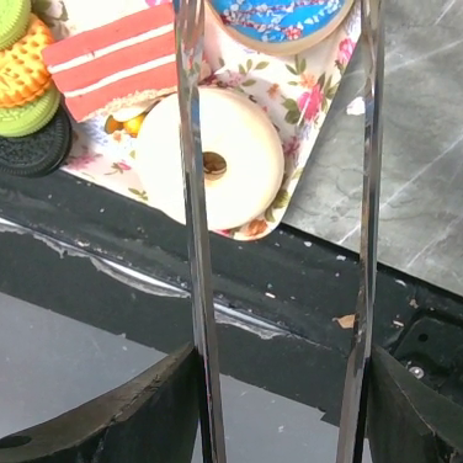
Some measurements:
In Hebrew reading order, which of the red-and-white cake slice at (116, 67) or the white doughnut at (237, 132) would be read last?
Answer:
the red-and-white cake slice
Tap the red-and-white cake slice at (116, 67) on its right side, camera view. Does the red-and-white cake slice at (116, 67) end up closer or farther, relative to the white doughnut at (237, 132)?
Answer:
farther
